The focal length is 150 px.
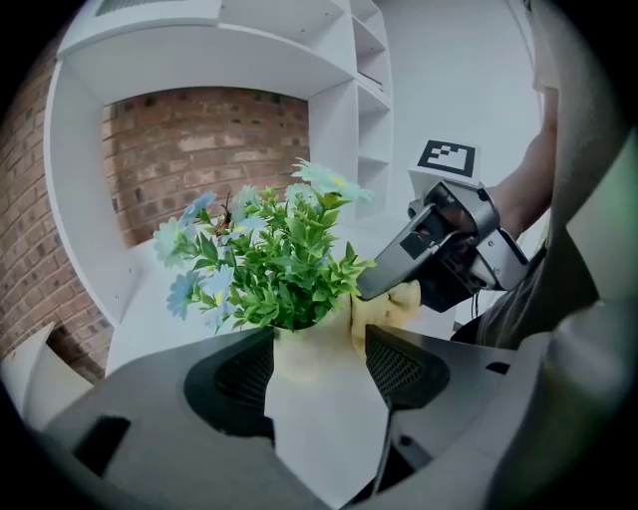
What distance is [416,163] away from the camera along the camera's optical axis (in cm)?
11.8

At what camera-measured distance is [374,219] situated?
0.613 meters

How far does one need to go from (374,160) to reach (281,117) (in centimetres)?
42.7

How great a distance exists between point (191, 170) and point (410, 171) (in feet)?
1.946

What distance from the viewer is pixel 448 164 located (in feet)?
0.326

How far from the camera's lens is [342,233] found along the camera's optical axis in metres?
0.475

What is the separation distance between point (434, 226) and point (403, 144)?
0.673 m

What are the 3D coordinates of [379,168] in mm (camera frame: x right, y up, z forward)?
(278, 401, 628)

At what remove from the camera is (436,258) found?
0.440 feet

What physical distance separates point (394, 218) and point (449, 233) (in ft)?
1.979

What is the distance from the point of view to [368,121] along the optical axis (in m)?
0.561

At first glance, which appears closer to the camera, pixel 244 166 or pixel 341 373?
pixel 341 373

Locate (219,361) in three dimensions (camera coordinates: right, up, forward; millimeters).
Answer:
(-39, -42, 44)

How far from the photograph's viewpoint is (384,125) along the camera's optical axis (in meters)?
0.526

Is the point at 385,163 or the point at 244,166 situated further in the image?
the point at 385,163

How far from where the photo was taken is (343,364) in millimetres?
142

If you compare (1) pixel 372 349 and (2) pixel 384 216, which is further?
(2) pixel 384 216

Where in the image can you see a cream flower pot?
(309, 351)
